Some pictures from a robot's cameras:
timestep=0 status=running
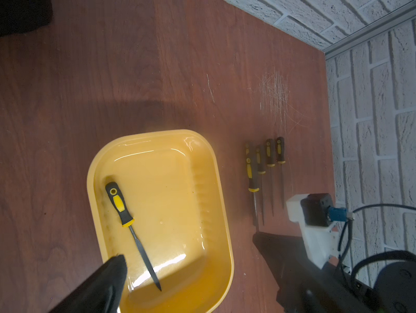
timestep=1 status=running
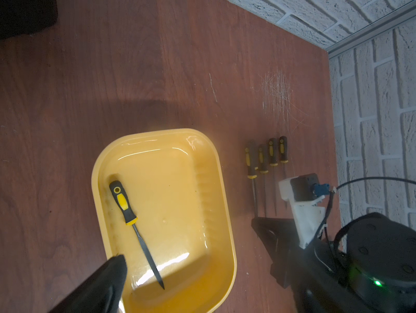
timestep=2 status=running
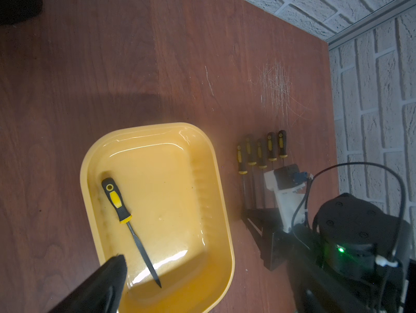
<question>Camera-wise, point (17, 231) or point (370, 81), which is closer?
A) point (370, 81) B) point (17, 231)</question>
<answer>B</answer>
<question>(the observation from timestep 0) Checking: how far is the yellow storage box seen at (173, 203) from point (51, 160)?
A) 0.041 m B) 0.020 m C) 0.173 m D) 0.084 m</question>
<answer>C</answer>
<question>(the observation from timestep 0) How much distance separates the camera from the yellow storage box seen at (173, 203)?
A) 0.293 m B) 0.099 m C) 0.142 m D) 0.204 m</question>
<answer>A</answer>
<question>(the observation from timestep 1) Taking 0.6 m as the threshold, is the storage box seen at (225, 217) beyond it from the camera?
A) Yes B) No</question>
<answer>B</answer>
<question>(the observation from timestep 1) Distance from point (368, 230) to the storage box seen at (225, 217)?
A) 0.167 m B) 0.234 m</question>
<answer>A</answer>
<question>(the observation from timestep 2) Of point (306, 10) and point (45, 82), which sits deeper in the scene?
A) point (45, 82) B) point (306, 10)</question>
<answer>B</answer>
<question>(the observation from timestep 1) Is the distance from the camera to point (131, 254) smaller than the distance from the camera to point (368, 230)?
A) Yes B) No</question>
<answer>B</answer>
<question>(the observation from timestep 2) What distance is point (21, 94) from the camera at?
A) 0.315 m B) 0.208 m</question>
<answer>B</answer>
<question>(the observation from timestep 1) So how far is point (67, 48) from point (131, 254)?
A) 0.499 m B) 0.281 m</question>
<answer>B</answer>
